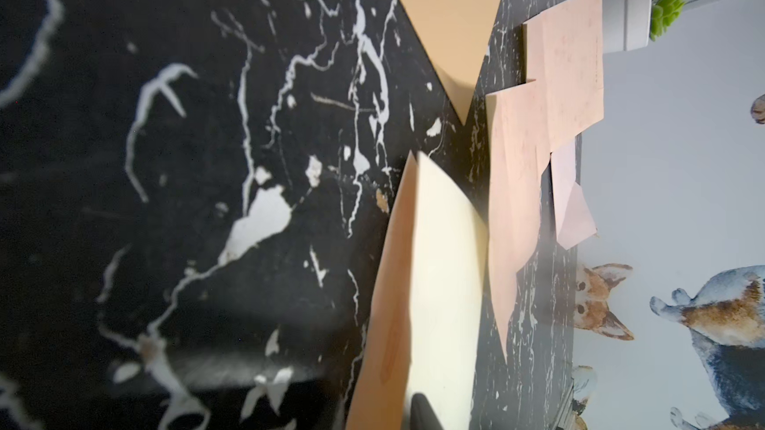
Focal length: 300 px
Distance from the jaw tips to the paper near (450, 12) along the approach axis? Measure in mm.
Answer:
roughly 117 millimeters
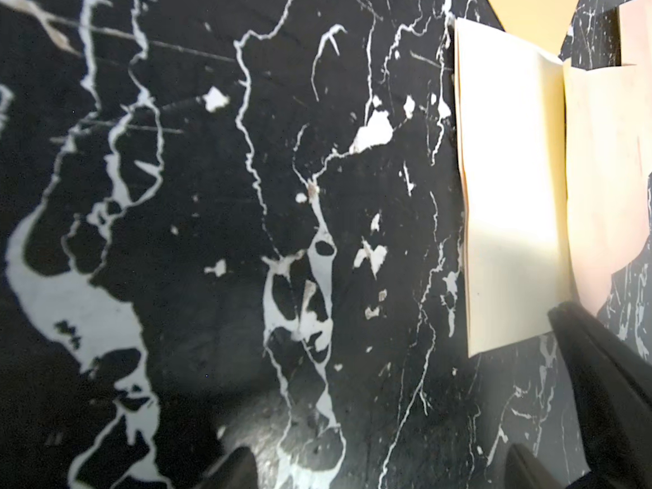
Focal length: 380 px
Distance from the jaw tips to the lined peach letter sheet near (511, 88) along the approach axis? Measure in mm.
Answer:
roughly 149 millimeters
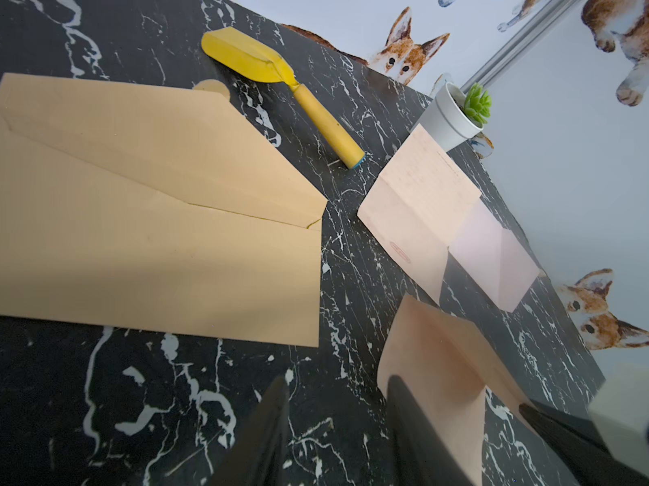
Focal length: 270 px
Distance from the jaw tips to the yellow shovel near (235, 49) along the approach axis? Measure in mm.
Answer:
roughly 258 millimeters
